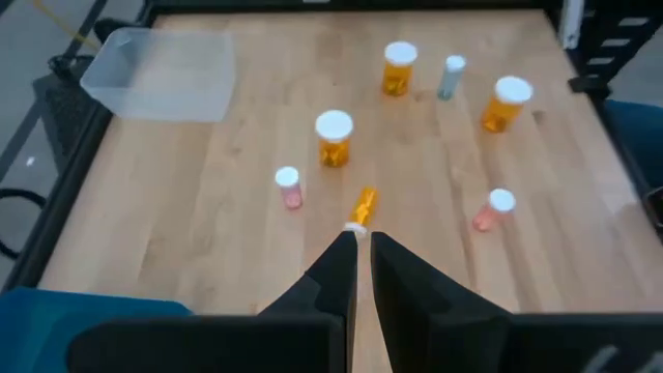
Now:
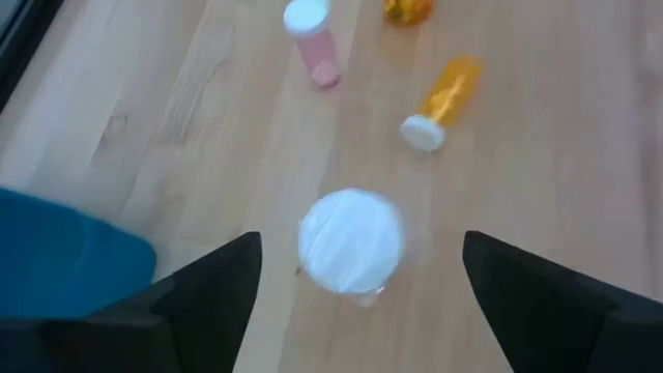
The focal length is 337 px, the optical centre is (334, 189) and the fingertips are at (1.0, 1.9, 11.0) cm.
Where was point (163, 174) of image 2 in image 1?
[198, 275]
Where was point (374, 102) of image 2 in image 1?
[324, 214]
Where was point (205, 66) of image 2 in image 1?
[212, 202]
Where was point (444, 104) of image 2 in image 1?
[364, 212]
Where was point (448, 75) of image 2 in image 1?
[363, 197]
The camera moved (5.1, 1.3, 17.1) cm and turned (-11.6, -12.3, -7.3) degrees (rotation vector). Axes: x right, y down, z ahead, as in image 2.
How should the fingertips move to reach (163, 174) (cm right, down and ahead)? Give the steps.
Match in image 1: (198, 275)
Lens distortion: small
Without the rotation = (198, 275) rotated by (11.6, 12.3, 7.3) degrees = (274, 190)
Parallax in x = 274 − 163 = 111 px
Pixels from centre = 274 − 334 = -60 px
Depth = (focal length × move right − pixels from centre × move ahead) ÷ parallax = (337 × 5.1 − (-60) × 17.1) ÷ 111 = (1718.7 − (-1026)) ÷ 111 = 2744.7 ÷ 111 = 24.7 cm
Right of the camera = (x − centre x) × depth ÷ focal length = (163 − 334) × 24.7 ÷ 337 = -12.5 cm
Down from the camera = (y − centre y) × depth ÷ focal length = (174 − 189) × 24.7 ÷ 337 = -1.1 cm
From the fingertips = (right, down, depth) − fingertips = (-12.5, -1.1, 24.7) − (1.0, 1.9, 11.0) = (-13.5, -3.0, 13.7) cm
Between the fingers? no
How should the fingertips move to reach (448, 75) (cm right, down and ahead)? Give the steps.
Match in image 1: (363, 197)
Lens distortion: small
Without the rotation = (363, 197) rotated by (11.6, 12.3, 7.3) degrees = (443, 136)
Parallax in y = 136 − 75 = 61 px
Pixels from centre = 136 − 189 = -53 px
Depth = (focal length × move down − pixels from centre × move ahead) ÷ parallax = (337 × 1.3 − (-53) × 17.1) ÷ 61 = (438.1 − (-906.3)) ÷ 61 = 1344.4 ÷ 61 = 22.0 cm
Right of the camera = (x − centre x) × depth ÷ focal length = (448 − 334) × 22.0 ÷ 337 = 7.4 cm
Down from the camera = (y − centre y) × depth ÷ focal length = (75 − 189) × 22.0 ÷ 337 = -7.4 cm
From the fingertips = (right, down, depth) − fingertips = (7.4, -7.4, 22.0) − (1.0, 1.9, 11.0) = (6.4, -9.3, 11.0) cm
Between the fingers? no
